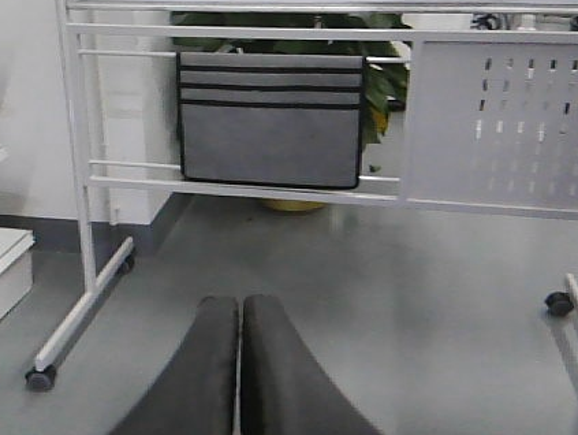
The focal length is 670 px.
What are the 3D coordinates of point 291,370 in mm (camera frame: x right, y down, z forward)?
(0, 20, 91)

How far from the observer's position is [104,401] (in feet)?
4.87

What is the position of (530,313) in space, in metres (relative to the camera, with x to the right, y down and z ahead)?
(0.625, 0.249, 1.840)

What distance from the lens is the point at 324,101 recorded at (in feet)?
4.58

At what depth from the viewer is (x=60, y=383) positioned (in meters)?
1.53

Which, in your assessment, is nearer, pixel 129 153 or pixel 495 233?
pixel 129 153

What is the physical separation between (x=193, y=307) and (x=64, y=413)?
1.533ft

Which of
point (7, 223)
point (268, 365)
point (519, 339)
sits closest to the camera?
point (268, 365)

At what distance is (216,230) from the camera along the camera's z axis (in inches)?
87.90

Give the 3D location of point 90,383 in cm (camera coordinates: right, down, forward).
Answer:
(-45.1, 37.8, 153.8)

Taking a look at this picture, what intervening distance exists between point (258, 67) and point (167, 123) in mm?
722

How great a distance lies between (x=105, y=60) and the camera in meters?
1.78

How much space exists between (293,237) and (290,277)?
0.801 feet

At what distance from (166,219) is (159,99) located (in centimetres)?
41.9

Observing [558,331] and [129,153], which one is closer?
[558,331]

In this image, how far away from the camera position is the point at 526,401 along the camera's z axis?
1.53 metres

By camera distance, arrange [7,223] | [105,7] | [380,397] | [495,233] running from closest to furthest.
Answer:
[105,7] < [380,397] < [7,223] < [495,233]

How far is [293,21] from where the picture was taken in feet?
4.71

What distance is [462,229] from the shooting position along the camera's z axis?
89.78 inches

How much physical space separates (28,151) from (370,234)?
110.1 cm

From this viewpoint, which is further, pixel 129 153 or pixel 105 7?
pixel 129 153

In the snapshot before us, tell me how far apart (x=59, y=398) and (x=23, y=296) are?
46.3 cm

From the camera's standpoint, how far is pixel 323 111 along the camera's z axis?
1.41 m
